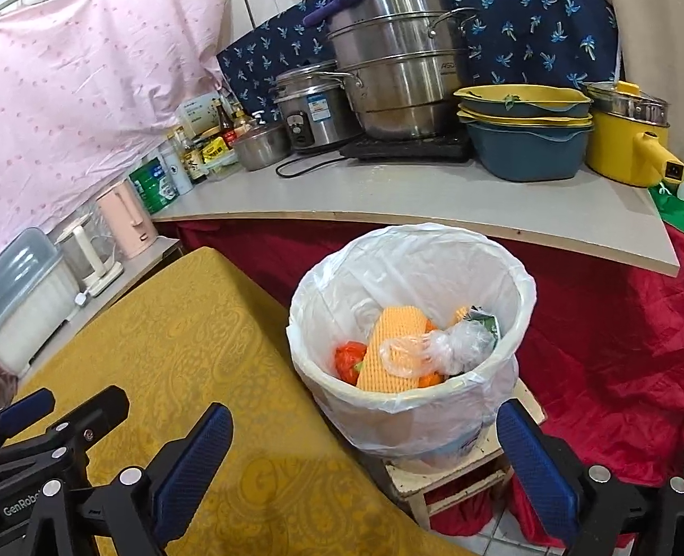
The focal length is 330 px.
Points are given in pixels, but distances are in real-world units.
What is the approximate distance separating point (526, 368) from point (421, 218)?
401 mm

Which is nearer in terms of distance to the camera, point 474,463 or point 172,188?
point 474,463

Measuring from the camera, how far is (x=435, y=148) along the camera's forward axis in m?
0.560

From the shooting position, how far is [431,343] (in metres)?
0.346

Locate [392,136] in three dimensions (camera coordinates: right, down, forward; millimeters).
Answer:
(98, -289, 619)

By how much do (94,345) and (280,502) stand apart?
0.529m

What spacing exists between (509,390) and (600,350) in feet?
1.096

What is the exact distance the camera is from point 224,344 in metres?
0.373

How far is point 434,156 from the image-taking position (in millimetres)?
580

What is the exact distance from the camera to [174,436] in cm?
28.0

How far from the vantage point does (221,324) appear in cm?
41.2

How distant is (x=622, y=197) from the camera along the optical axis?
14.11 inches

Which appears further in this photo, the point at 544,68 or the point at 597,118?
the point at 544,68

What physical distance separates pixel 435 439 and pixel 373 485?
0.315 ft

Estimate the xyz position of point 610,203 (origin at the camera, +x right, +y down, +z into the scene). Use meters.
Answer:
(0.380, -0.121, 0.349)

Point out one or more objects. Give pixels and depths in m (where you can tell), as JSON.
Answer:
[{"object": "grey counter", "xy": [416, 207], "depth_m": 0.452}, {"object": "white bin", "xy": [514, 276], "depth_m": 0.305}, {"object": "crumpled clear plastic bag", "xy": [448, 348]}, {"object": "small wooden stool", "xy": [448, 480], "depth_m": 0.413}, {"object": "orange foam net", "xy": [388, 328]}, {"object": "yellow patterned tablecloth", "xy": [193, 329], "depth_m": 0.424}]

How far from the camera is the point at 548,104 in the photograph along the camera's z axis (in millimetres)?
342

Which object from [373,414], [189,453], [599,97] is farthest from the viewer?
[599,97]
